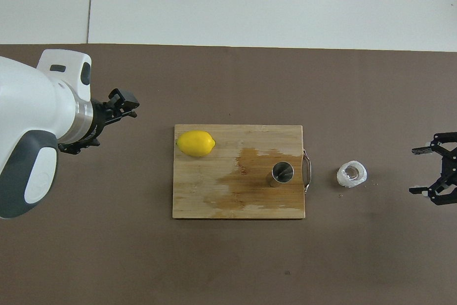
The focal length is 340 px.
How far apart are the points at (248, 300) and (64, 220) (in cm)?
50.4
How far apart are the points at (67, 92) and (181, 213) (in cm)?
46.1
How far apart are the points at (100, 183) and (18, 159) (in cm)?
51.0
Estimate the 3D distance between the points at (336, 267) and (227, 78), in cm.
57.3
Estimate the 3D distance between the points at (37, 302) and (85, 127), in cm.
55.9
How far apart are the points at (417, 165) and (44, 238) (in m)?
0.979
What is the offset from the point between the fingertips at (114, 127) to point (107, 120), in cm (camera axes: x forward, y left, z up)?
-8.7, -1.8, -0.1
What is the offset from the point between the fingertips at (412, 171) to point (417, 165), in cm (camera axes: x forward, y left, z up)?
14.5, -9.2, 1.7
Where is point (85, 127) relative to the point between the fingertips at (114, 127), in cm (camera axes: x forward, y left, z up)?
-18.1, -1.9, -2.7
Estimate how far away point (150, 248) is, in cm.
85.4
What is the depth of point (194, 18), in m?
0.944
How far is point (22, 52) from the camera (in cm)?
93.0
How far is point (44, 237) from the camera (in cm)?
85.0
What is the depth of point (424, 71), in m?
0.927
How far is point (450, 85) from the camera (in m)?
0.924
